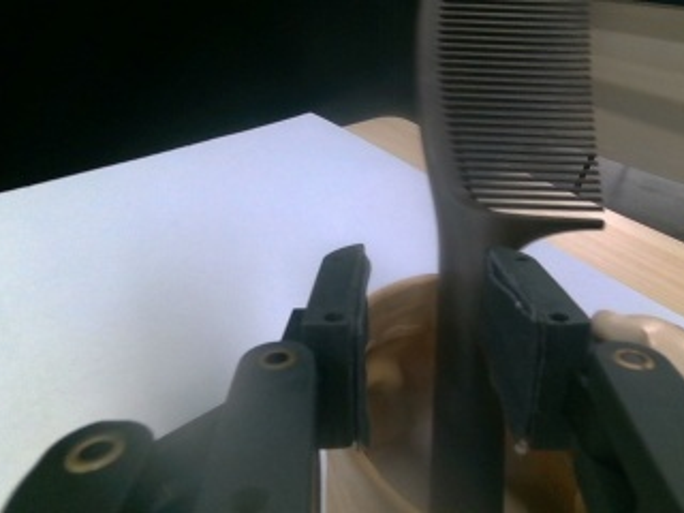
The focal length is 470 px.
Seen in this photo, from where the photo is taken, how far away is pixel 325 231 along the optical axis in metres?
0.297

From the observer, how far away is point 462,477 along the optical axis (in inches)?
3.61

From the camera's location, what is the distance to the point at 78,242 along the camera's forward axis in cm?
30.7

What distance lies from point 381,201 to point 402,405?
206 millimetres

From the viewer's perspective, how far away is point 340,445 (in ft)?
0.262

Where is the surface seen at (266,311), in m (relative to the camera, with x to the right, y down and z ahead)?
(-0.038, 0.028, 0.241)

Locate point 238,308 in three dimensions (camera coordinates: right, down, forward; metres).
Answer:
(-0.052, 0.027, 0.244)

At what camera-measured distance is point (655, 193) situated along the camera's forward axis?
5.065ft

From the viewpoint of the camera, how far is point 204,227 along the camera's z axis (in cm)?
31.2

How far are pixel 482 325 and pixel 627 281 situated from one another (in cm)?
22.4

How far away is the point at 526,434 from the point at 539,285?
27 mm

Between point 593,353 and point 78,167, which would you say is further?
point 78,167

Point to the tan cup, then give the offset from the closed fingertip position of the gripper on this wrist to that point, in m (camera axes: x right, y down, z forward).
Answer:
[402,343], offset (-0.003, 0.014, 0.011)

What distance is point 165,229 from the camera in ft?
1.022

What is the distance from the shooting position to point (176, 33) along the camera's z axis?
1.511ft

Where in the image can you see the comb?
(514,105)

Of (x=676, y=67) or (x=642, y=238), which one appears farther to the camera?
(x=676, y=67)

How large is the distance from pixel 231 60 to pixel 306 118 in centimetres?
10.8

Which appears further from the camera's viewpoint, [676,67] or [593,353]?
[676,67]
